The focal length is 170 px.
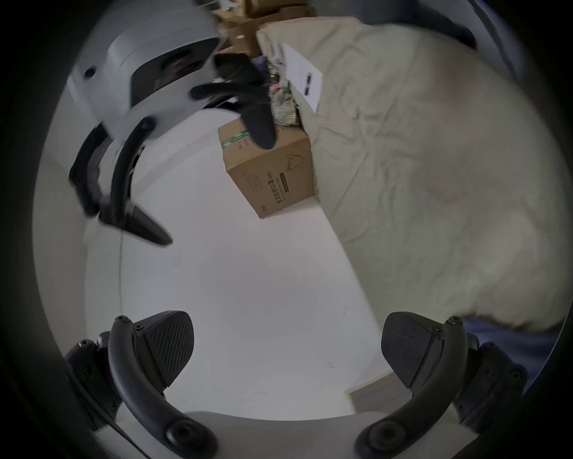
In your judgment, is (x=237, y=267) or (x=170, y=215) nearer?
(x=237, y=267)

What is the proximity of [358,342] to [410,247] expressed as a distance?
0.887 metres

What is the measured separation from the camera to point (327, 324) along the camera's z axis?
100.2cm

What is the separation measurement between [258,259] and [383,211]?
963 millimetres

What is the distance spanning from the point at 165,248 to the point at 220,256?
683 mm

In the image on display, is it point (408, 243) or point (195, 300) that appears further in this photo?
point (195, 300)

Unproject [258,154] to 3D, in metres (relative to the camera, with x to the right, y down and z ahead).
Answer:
(-0.153, -0.407, 0.845)

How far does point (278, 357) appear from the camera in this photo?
0.961 meters

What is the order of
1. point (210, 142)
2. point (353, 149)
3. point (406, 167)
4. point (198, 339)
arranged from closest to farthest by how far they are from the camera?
point (406, 167) → point (353, 149) → point (198, 339) → point (210, 142)

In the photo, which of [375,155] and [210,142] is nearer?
[375,155]

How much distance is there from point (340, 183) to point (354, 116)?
1.176ft

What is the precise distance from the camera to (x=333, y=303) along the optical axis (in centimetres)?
104.6

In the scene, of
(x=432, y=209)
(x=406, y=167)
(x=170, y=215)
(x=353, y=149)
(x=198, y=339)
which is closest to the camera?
(x=432, y=209)

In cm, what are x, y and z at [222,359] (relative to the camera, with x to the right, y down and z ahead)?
(-49.5, 99.5, 99.1)

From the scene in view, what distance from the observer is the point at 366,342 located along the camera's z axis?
2.961 ft

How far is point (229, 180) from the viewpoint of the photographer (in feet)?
5.058

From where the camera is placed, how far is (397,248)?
47.5 centimetres

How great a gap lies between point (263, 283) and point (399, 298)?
89.5cm

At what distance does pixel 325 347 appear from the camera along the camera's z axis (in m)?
0.943

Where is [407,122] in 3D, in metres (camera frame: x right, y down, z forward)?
(0.241, -0.213, 0.235)

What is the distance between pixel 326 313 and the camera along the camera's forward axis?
3.381ft

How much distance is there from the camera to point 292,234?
128.0 centimetres

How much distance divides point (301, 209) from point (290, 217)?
11.2cm
